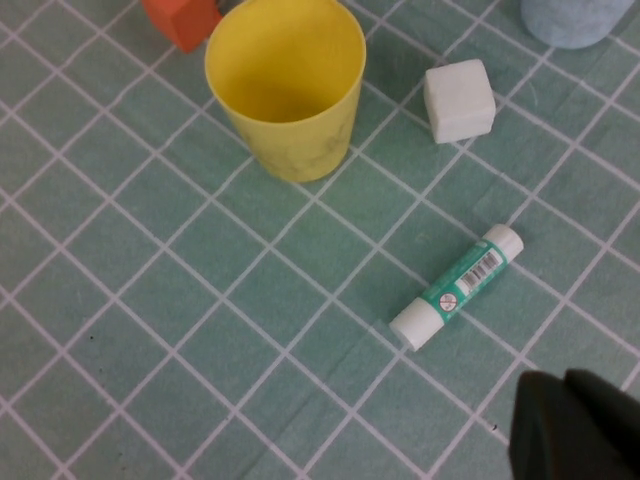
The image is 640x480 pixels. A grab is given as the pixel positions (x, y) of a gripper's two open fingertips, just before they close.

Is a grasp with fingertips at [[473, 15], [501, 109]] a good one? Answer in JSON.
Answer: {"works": false, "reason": "finger_hits_object"}

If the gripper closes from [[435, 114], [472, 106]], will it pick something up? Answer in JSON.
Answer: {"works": false, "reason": "too_narrow"}

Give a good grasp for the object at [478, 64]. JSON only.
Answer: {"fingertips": [[407, 121], [500, 100]]}

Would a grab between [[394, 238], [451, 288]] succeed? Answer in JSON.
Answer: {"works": false, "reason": "finger_hits_object"}

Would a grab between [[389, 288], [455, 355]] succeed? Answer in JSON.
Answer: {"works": true}

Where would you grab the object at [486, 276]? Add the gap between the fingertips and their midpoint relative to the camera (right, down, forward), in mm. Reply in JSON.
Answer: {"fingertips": [[427, 263], [484, 317]], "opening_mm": 42, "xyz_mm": [78, 23, 332]}

